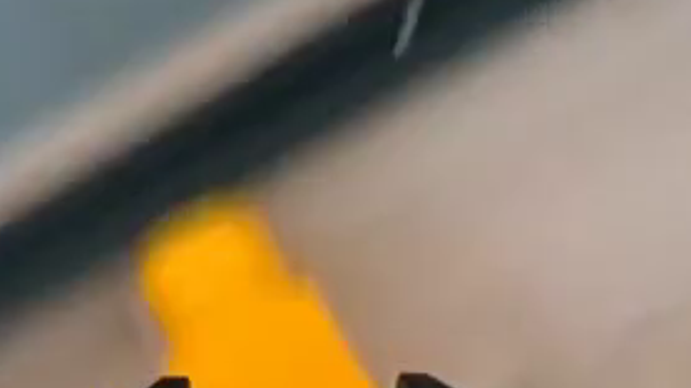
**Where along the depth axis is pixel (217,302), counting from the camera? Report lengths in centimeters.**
approximately 13.9 cm

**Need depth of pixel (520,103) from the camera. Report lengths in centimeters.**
approximately 16.3 cm

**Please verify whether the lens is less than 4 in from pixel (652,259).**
no

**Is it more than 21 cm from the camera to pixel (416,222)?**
no

